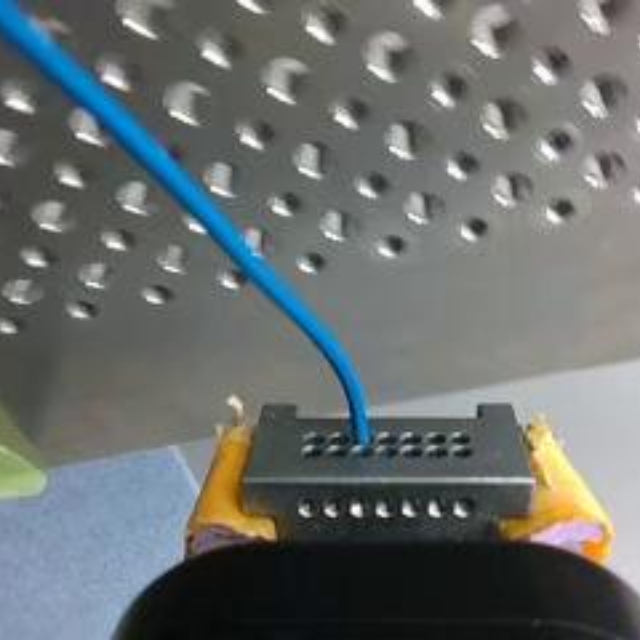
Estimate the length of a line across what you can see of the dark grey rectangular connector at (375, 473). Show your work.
Physical span ≈ 4.1 cm
Endpoints: (246, 473), (532, 473)
Apparent span = 532 − 246 = 286 px
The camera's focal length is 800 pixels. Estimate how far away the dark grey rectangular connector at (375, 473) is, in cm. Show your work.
Distance = focal length × physical span / apparent span = 800 × 4.1 / 286 = 11.5 cm
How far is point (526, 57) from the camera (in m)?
0.156
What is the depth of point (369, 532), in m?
0.115
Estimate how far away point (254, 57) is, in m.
0.153
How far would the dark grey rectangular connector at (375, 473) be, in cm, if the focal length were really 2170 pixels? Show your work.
Distance = focal length × physical span / apparent span = 2170 × 4.1 / 286 = 31.1 cm
